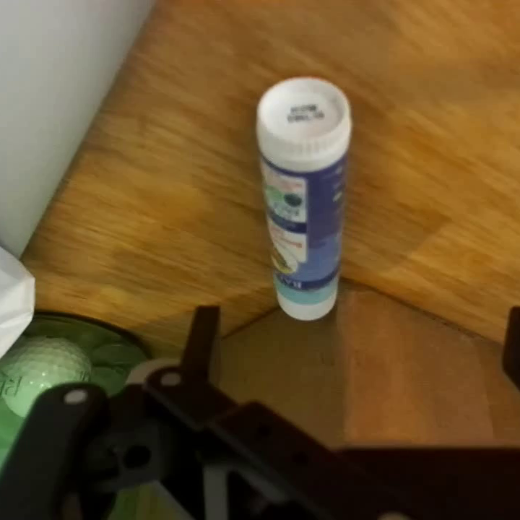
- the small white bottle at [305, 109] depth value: 11.3 cm
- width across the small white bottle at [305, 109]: 2.0 cm
